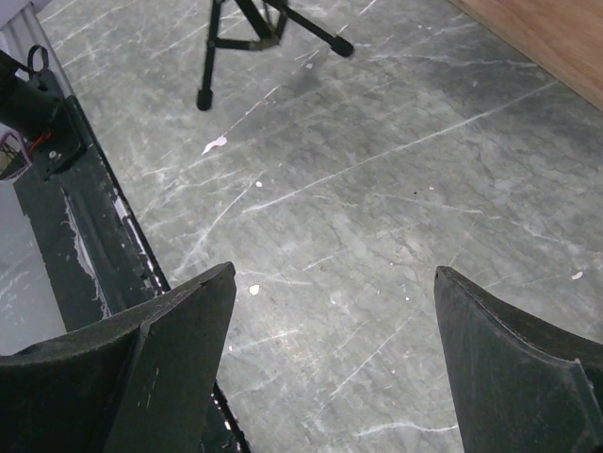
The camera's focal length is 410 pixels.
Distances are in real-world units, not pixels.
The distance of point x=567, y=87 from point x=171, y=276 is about 15.9 inches.
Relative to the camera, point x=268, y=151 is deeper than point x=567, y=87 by 4.4 inches.
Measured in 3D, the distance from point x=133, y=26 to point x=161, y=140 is 8.8 inches.
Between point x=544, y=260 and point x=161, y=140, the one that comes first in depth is point x=544, y=260.
